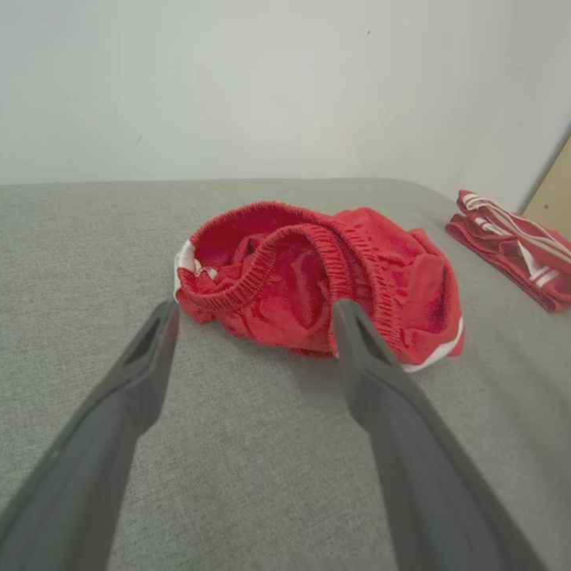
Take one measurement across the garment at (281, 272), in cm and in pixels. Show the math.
True size ≈ 17.1 cm
Opposite edges: (176, 256), (458, 301)
Size in the image = sqrt((458 - 176)^2 + (301 - 256)^2) = 286 px
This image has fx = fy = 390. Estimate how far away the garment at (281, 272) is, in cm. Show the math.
Distance from the camera = focal length * true size / size in the image = 390 * 17.1 / 286 = 23.3 cm
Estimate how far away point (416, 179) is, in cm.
92.3
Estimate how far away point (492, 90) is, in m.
0.870
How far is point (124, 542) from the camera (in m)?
0.154
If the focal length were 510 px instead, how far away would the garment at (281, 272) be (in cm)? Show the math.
Distance from the camera = focal length * true size / size in the image = 510 * 17.1 / 286 = 30.5 cm
